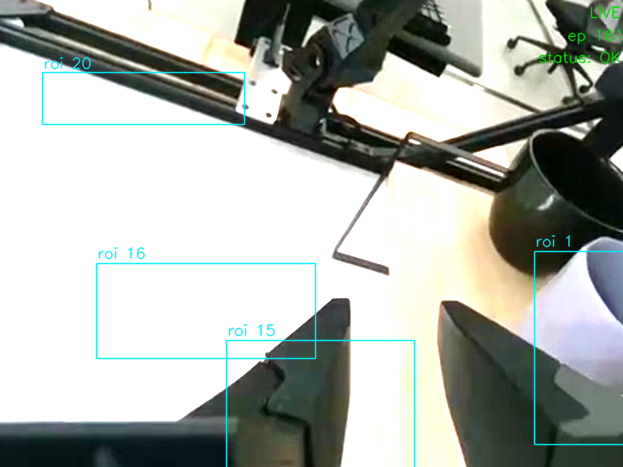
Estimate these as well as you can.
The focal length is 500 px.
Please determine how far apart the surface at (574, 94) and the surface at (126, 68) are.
Approx. 135.8 inches.
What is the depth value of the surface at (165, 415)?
Approx. 15.4 inches.
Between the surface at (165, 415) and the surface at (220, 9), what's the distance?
Approx. 88.7 inches.
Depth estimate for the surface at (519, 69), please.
Approx. 128.3 inches.
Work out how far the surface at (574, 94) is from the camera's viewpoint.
Approx. 129.3 inches.
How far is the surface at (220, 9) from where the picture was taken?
Approx. 90.6 inches.
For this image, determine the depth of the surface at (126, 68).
Approx. 23.8 inches.
